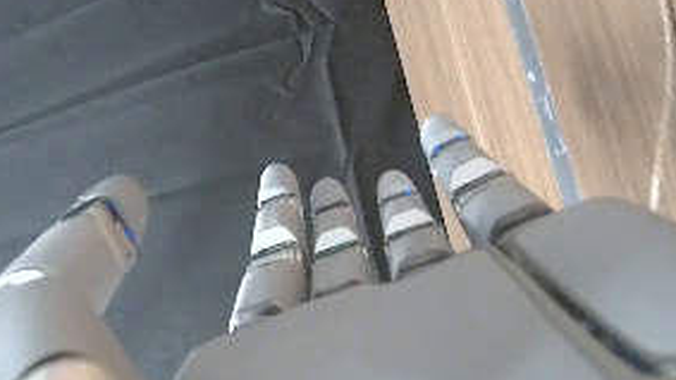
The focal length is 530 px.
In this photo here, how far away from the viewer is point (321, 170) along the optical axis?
492mm

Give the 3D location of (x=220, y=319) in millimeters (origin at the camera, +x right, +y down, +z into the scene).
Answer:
(-109, 108, 480)

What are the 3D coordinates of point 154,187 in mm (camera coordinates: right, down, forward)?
(-177, -2, 487)

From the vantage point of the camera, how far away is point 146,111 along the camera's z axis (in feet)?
1.615

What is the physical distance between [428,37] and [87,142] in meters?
0.328

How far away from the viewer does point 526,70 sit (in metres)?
0.265

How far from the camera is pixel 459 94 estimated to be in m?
0.374

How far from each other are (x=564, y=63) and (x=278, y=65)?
313 mm

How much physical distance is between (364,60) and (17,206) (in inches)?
14.16

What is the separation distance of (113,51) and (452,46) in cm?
33.0

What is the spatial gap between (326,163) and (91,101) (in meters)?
0.237

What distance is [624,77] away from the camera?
19.5cm

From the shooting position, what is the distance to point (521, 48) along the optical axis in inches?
10.37

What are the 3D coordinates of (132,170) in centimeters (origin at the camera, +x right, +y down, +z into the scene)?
(-19.9, -1.7, 48.7)

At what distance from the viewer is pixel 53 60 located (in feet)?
1.629

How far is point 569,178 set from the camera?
254 mm

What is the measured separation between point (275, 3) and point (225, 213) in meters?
0.192

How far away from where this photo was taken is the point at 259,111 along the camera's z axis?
1.620 ft
